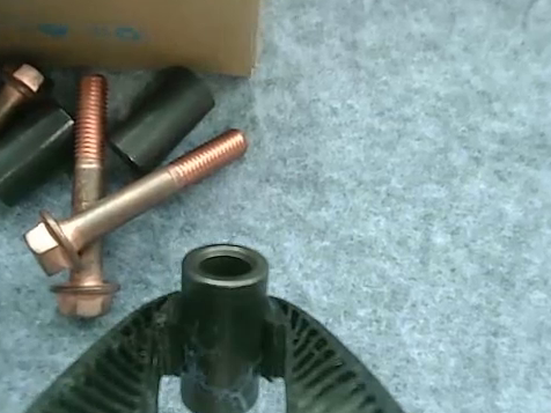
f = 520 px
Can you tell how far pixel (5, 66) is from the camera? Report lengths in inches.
6.7 inches

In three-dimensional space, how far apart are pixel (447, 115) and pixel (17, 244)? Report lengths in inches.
6.0 inches

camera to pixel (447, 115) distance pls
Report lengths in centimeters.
18.4 centimeters

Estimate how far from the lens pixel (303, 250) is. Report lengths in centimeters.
17.2 centimeters

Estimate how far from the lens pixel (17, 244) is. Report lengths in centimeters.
16.8 centimeters

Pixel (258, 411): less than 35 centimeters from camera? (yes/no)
yes

